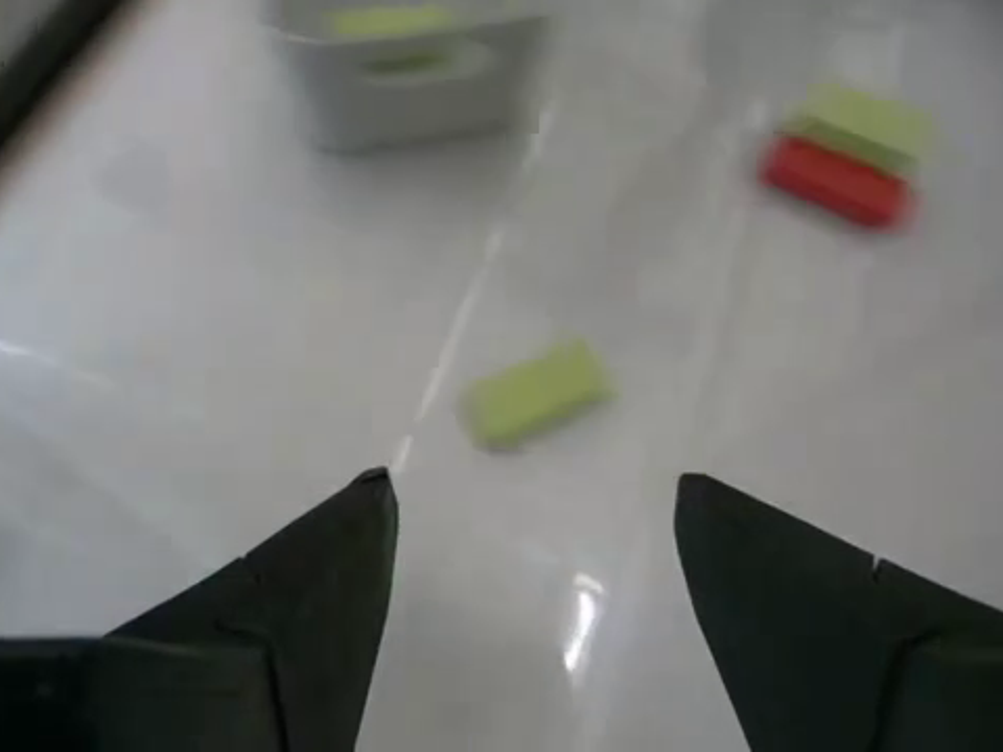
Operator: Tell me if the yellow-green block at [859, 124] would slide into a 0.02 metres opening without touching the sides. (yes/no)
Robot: no
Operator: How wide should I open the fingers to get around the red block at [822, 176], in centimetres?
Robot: 2.7 centimetres
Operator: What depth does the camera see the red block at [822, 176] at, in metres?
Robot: 0.346 metres
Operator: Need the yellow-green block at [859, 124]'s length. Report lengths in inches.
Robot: 2.4 inches
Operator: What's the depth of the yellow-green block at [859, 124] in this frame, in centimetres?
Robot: 34.0 centimetres
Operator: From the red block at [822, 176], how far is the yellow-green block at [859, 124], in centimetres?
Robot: 3.0 centimetres
